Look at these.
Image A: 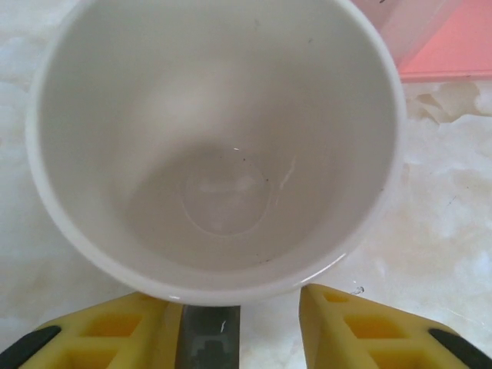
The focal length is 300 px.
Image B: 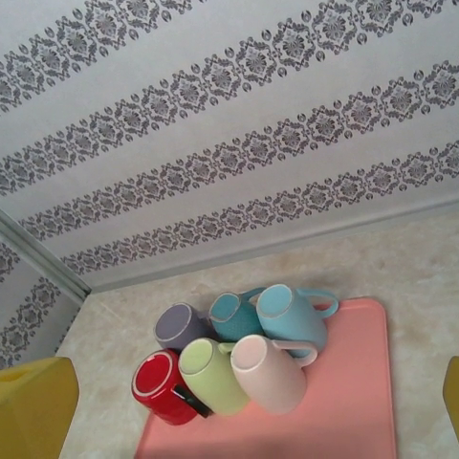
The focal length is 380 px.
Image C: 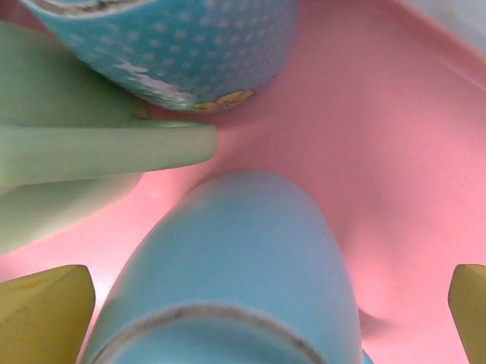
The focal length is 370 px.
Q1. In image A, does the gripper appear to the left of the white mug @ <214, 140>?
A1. Nope

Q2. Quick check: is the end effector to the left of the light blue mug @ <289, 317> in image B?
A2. Yep

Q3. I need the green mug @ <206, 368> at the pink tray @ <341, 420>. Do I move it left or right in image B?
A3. right

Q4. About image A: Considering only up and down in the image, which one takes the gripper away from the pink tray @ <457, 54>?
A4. down

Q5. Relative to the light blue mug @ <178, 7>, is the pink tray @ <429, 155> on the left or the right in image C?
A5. right

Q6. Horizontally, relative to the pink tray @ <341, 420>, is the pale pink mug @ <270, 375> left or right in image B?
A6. left

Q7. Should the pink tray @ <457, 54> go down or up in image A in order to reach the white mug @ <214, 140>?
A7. down

